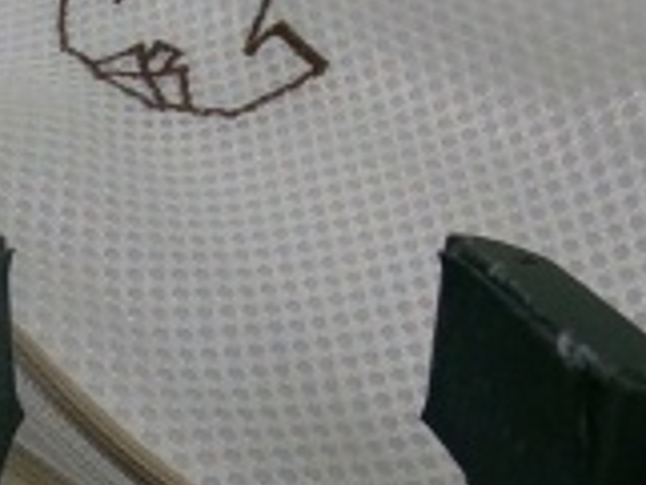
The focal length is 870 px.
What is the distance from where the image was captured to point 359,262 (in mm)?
158

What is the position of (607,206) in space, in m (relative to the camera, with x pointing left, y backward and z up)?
(-0.048, -0.161, 0.006)

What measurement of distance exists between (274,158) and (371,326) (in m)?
0.039

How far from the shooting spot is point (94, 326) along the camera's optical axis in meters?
0.142

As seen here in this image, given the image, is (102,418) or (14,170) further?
(14,170)

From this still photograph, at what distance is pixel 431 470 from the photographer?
0.139 m

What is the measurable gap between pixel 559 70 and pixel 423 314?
5.3 centimetres

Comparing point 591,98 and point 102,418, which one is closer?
point 102,418

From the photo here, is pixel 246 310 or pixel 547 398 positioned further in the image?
pixel 246 310

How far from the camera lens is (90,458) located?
0.428 feet

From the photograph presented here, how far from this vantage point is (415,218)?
0.534 feet

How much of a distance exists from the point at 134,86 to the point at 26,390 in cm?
7.1

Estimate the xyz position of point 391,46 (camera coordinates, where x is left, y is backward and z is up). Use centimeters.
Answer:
(-1.2, -17.7, 3.8)

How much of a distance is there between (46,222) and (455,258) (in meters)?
0.081

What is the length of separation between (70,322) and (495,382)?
76mm

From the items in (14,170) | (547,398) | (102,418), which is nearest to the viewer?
(547,398)

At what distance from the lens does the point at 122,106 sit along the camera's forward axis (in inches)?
6.79

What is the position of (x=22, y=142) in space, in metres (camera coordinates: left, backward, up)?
(0.057, -0.160, 0.019)

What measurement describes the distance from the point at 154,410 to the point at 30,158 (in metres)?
0.056

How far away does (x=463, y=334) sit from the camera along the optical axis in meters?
0.100

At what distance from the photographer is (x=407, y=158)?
0.169 meters

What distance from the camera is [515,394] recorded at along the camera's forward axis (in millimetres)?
90

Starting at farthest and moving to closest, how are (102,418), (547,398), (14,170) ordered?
(14,170) > (102,418) > (547,398)
